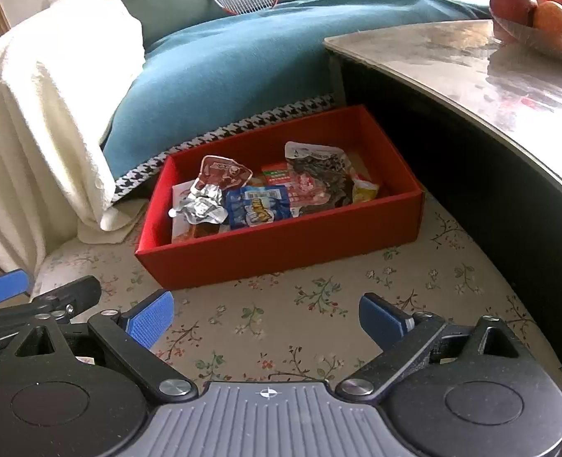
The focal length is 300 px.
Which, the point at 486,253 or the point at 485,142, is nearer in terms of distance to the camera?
the point at 485,142

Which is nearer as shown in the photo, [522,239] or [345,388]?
[345,388]

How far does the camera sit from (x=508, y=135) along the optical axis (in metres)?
0.17

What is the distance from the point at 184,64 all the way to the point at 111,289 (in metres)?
0.34

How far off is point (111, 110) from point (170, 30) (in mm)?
456

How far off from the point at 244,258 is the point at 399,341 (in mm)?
226

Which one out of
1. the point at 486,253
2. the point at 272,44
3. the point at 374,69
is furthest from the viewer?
the point at 272,44

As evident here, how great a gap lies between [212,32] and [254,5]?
22.2cm

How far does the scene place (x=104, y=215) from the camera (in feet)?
1.27

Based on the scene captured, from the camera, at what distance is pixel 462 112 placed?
202 millimetres

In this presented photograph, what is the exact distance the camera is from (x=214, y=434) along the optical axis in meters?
0.04

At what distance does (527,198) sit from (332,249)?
18.5 cm

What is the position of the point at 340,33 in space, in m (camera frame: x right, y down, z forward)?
(0.094, -0.293, 0.394)

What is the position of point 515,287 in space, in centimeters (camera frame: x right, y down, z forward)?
(22.6, 5.7, 23.0)

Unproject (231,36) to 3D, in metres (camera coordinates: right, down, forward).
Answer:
(-0.089, -0.359, 0.495)

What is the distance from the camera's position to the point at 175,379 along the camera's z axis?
5.9 centimetres

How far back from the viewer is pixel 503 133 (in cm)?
17.3

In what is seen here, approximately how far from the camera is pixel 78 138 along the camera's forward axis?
324 millimetres

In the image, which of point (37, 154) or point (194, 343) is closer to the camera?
point (194, 343)

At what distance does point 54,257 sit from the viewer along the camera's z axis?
41.7 cm

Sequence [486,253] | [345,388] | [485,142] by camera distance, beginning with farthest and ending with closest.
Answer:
[486,253] > [485,142] > [345,388]

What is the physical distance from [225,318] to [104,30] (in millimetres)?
555

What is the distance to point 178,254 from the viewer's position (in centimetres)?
28.0
